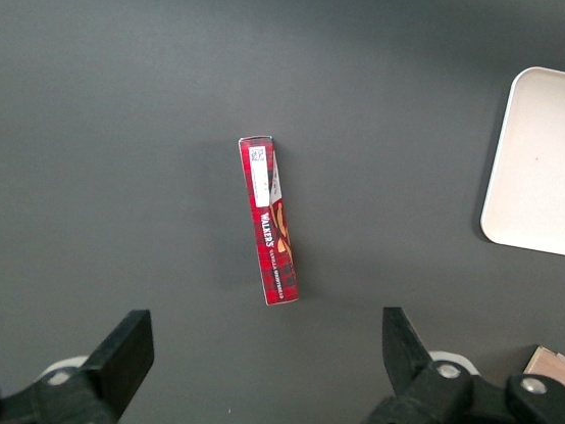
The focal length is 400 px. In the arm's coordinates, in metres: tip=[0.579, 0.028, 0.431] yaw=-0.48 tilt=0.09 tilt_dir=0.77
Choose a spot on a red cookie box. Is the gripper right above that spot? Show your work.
Red cookie box: pixel (271, 221)
Where the gripper would land: (275, 202)
Offset right in the image ≈ -0.003 m
Offset up in the image ≈ -0.020 m
Image right, in the arm's axes = (cos(yaw), sin(yaw)) = (cos(-0.48), sin(-0.48)) = (0.887, -0.462)
Image up, in the arm's axes = (-sin(yaw), cos(yaw)) = (0.462, 0.887)
Move = offset right × image right + offset up × image up = -0.003 × (0.887, -0.462) + (-0.020) × (0.462, 0.887) = (-0.012, -0.016) m
Goal = tip + move = (0.579, 0.028) + (-0.012, -0.016) = (0.567, 0.012) m
Distance to move = √((-0.012)² + (-0.016)²) = 0.02000 m
Lined up (within 0.02 m)? 0.02000 ≥ 0.02, so no
